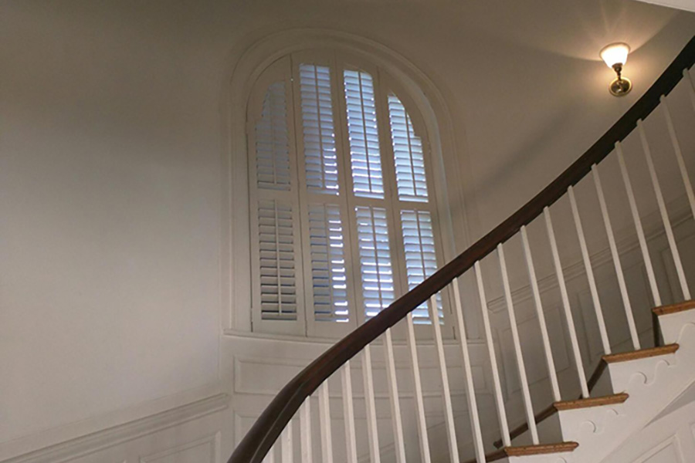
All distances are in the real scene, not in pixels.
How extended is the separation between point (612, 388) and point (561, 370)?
141 cm

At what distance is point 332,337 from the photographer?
4031 mm

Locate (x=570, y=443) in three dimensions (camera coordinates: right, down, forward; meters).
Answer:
(0.81, 0.77, 2.61)

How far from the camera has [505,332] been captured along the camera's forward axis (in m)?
4.27

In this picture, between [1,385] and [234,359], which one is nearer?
[1,385]

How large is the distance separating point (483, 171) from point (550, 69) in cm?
94

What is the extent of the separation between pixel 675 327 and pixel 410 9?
10.1 feet

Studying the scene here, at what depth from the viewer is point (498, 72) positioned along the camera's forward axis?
493cm

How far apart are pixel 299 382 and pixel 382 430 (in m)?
1.70

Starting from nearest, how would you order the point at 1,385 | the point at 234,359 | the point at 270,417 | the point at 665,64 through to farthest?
the point at 270,417 → the point at 1,385 → the point at 234,359 → the point at 665,64

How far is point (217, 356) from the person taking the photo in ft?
12.0

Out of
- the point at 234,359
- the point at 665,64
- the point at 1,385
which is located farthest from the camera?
the point at 665,64

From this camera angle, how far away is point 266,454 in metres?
2.01

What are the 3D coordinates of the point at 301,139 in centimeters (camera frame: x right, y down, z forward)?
(-28, -57, 441)

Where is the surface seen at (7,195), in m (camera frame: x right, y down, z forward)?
(-1.61, -0.17, 3.40)

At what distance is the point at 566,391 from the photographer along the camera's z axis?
4.09m

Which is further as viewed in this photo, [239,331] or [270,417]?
[239,331]

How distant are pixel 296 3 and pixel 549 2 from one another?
5.96 feet

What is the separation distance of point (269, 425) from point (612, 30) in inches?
158

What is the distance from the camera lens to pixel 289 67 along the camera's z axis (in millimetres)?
4586

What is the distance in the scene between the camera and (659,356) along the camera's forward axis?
274 cm

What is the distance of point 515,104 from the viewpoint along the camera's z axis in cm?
483

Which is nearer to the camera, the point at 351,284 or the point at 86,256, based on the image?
the point at 86,256
